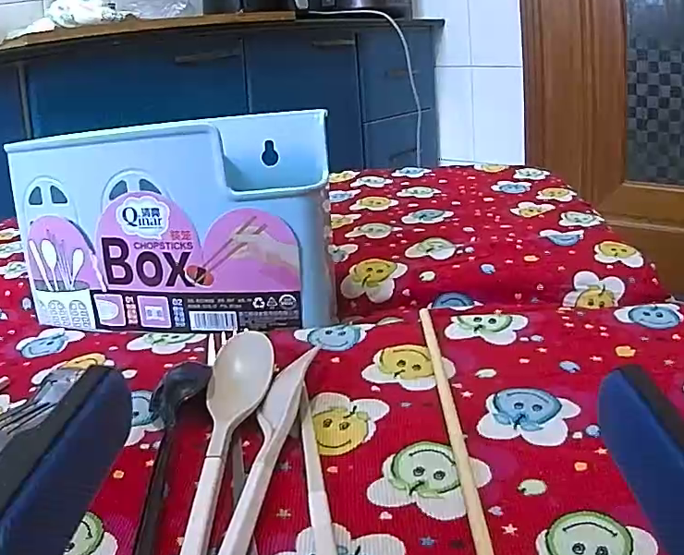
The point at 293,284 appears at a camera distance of 29 centimeters.
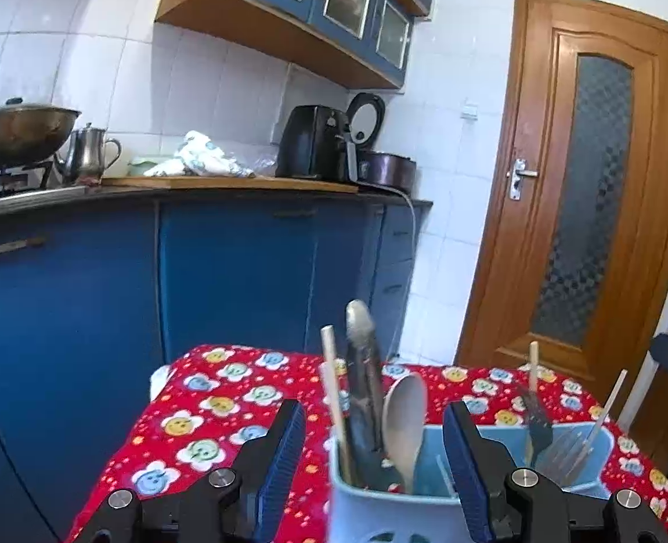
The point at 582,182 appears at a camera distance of 117 centimeters.
